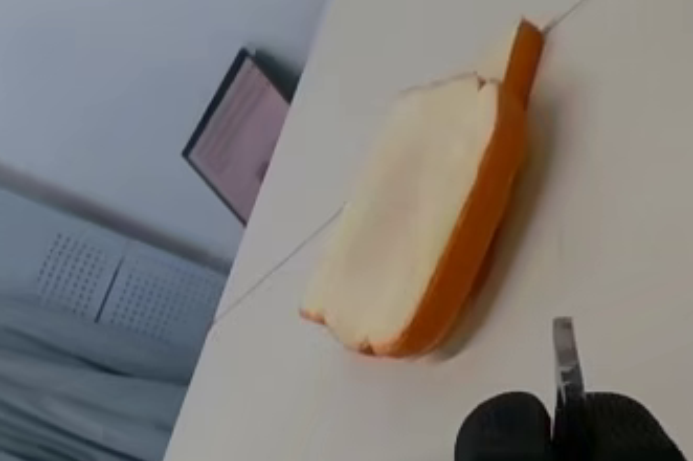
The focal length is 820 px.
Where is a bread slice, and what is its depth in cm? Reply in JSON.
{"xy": [419, 223], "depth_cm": 28.5}
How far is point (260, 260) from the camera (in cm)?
61.9
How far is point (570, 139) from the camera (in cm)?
26.2
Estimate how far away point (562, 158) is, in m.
0.26
